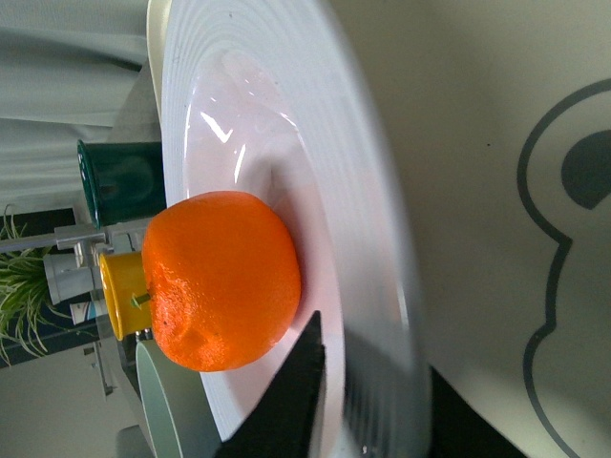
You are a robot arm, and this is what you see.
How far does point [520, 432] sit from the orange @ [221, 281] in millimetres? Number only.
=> 96
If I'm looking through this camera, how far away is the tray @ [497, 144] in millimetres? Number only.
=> 82
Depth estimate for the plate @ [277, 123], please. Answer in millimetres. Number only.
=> 148
